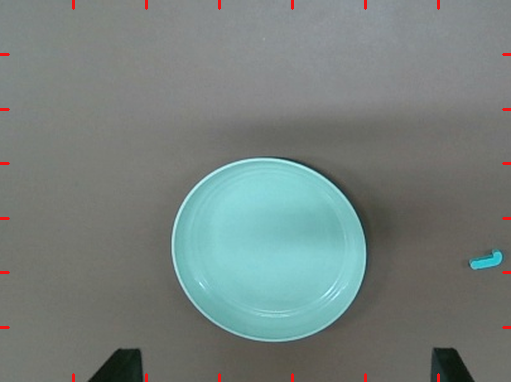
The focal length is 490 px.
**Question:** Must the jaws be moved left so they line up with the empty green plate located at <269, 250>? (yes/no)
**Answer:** yes

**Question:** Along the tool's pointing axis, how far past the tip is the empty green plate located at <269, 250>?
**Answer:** Approximately 34.9 cm.

